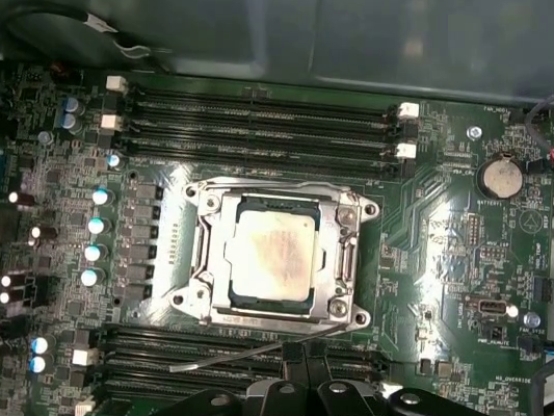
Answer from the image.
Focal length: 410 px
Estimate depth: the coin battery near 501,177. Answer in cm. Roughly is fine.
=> 21cm.
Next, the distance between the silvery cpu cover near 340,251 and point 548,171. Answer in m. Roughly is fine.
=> 0.11m.
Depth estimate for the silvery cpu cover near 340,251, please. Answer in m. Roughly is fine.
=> 0.21m.
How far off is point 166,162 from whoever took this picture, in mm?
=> 218mm.
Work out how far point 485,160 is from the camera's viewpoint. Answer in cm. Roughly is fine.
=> 22cm.
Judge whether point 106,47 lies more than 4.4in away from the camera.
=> Yes.
